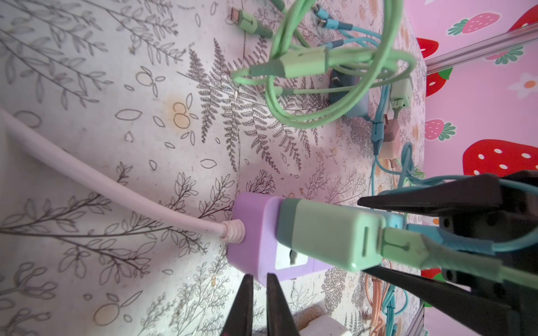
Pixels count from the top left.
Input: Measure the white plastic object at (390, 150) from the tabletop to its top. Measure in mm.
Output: It's 28mm tall.
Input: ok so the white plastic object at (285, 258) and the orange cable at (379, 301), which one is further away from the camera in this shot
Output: It would be the orange cable.
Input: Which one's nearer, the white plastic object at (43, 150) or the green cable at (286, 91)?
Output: That's the white plastic object.
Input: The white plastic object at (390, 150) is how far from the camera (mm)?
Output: It's about 288mm away.
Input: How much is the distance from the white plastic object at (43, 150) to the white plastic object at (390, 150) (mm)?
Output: The distance is about 356mm.
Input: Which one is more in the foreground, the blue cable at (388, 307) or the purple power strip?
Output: That's the purple power strip.
